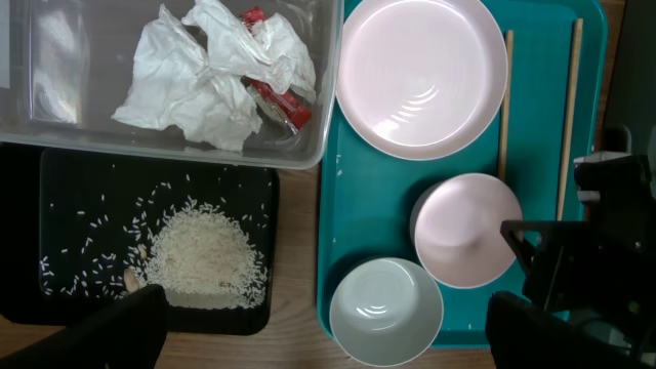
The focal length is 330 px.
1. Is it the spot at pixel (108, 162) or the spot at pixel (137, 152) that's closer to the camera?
The spot at pixel (137, 152).
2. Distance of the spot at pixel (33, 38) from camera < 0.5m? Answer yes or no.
Yes.
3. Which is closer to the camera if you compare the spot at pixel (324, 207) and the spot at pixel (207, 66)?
The spot at pixel (207, 66).
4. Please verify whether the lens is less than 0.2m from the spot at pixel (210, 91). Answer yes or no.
No.
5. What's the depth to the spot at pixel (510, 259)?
0.366m.
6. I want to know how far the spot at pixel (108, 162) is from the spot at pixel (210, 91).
0.141m.
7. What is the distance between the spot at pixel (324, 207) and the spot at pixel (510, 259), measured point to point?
0.214m.
